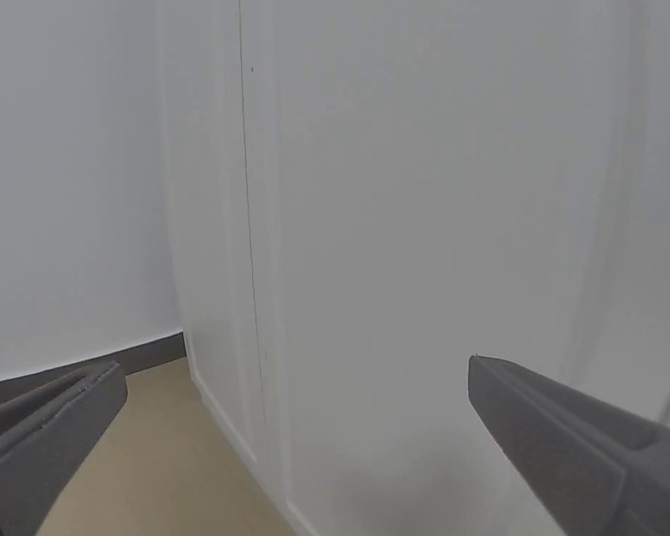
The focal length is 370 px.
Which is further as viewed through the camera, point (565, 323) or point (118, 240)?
point (118, 240)

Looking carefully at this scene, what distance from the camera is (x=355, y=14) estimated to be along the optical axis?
221mm

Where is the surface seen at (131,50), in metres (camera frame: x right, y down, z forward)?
(-0.492, -0.511, 0.717)

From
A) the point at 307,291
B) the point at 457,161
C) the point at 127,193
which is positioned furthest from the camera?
the point at 127,193

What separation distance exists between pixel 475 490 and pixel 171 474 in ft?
2.388

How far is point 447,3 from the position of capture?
17.1 centimetres

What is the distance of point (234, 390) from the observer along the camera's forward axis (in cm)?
65.4

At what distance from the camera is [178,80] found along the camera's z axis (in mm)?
516

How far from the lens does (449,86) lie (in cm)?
19.1

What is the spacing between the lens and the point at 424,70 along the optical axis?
0.199 meters

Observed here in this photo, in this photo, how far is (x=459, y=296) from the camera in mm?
234

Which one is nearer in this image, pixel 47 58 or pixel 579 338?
pixel 579 338

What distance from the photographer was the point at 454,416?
0.264m

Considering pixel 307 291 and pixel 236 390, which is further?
pixel 236 390

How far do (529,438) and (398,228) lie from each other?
18.9 centimetres

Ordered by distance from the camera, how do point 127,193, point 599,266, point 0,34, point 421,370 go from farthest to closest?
point 127,193
point 0,34
point 421,370
point 599,266

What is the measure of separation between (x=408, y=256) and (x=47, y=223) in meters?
0.883

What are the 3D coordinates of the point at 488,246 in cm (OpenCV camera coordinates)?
(8.7, -1.0, 20.7)

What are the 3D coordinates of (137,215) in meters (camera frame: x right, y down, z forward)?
(-0.512, -0.122, 0.884)

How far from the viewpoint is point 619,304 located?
159 mm

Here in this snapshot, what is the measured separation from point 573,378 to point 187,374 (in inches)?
41.79

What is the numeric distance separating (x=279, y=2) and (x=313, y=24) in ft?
0.195

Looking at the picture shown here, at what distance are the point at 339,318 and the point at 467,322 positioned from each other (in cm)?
13.2
